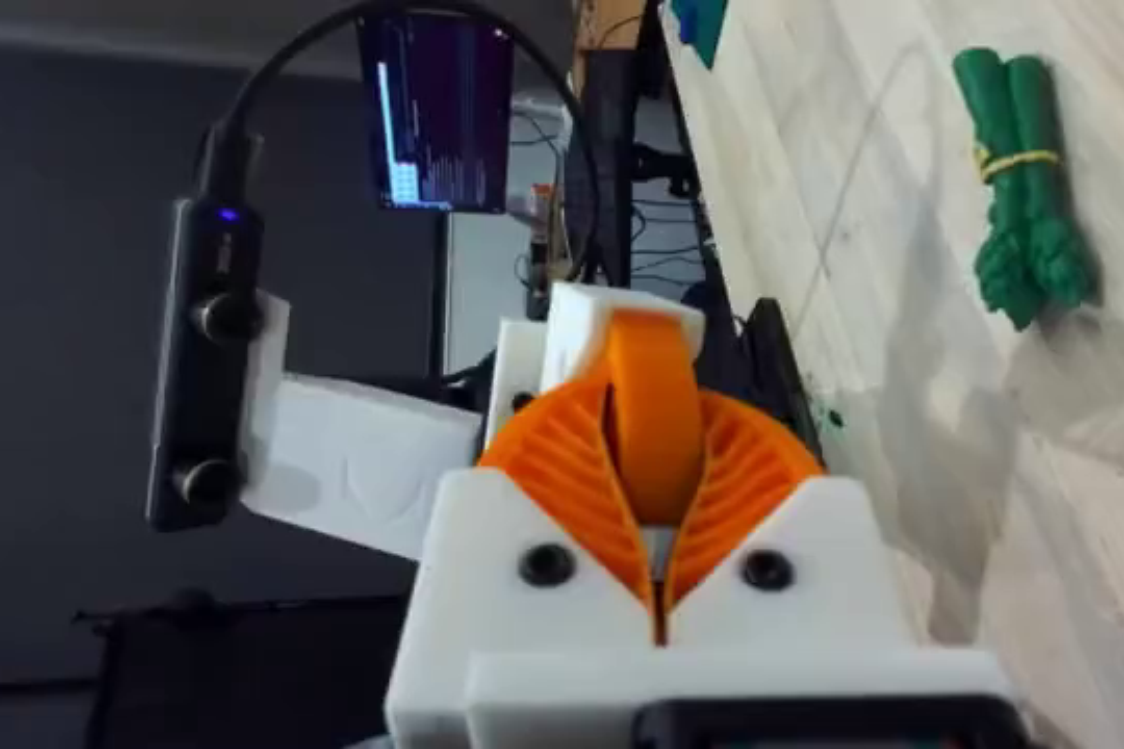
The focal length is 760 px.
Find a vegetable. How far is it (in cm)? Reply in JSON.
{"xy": [1012, 188], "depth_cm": 26.3}
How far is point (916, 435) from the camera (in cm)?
34.7
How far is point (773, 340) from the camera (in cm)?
48.3
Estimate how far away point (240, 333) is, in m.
0.277
